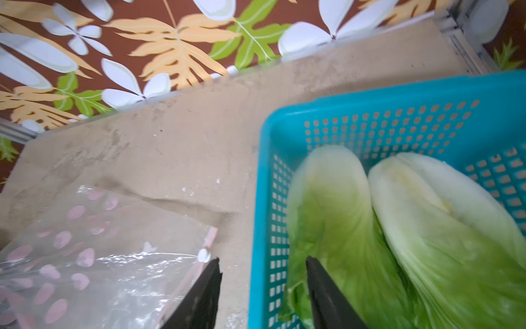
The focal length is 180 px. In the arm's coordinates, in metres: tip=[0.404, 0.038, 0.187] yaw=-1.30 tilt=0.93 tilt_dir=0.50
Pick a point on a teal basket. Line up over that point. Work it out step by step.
Teal basket: pixel (457, 120)
Where the gripper would land: (300, 261)
Gap right in the image ~ 0.180 m
Gap up in the image ~ 0.130 m
Image right, in the arm's axes = (cos(yaw), sin(yaw)) = (cos(-1.30), sin(-1.30)) = (0.267, -0.964)
Image up, in the arm's axes = (-sin(yaw), cos(yaw)) = (0.964, 0.267)
Move = gap right * image right + gap up * image up = 0.180 * (0.267, -0.964) + 0.130 * (0.964, 0.267) = (0.173, -0.139) m
Goal = tip + move = (0.404, 0.038) + (0.173, -0.139) = (0.577, -0.101) m
Distance to move = sqrt(0.173**2 + (-0.139)**2) = 0.222 m
Lined up before moving (within 0.02 m)? 0.222 >= 0.02, so no
